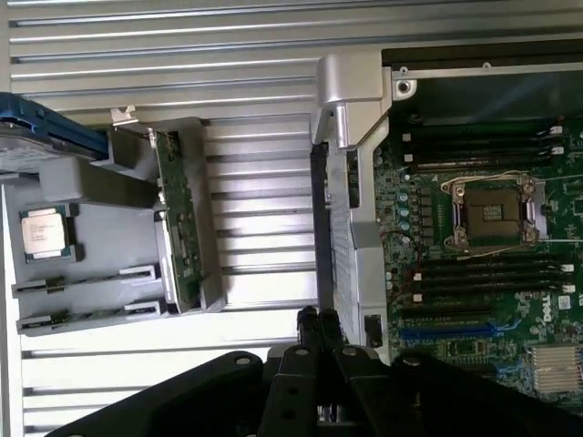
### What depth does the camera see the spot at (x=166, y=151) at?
31.3 centimetres

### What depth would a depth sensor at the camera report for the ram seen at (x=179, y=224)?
32.0 centimetres

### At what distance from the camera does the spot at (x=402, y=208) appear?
36.2 centimetres

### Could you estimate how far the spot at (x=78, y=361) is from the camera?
38.1 centimetres

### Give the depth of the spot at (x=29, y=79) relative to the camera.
38.7 centimetres

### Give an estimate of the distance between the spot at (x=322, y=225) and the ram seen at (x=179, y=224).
13.6 centimetres

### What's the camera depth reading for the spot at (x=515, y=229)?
36.0 centimetres

